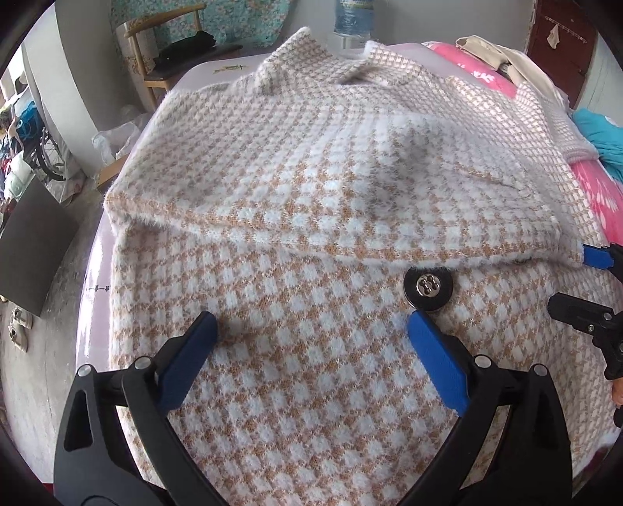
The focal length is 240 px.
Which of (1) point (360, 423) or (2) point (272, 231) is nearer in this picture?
(1) point (360, 423)

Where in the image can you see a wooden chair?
(144, 60)

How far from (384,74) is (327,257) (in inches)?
11.89

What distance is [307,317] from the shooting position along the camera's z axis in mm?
112

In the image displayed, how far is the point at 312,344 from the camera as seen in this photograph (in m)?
0.10

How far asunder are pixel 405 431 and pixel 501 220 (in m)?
0.12

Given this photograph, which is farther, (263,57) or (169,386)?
(263,57)

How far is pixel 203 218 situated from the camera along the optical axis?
0.12 meters

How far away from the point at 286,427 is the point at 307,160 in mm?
144

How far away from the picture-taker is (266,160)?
0.486 feet

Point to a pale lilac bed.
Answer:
(91, 311)

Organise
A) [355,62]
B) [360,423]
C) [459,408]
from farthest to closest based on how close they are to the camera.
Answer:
[355,62], [360,423], [459,408]

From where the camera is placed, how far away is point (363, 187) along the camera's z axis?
11.7cm

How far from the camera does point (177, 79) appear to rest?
2.161 ft

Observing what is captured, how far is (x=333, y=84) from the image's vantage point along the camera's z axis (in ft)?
0.77

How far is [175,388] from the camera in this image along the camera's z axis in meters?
0.06

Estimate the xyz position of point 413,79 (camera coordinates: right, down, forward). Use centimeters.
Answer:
(14.5, -24.5, 26.0)

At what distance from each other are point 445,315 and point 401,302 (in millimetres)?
25

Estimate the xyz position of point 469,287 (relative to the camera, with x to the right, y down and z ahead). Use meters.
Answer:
(0.085, 0.021, 0.110)

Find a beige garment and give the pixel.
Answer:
(502, 54)
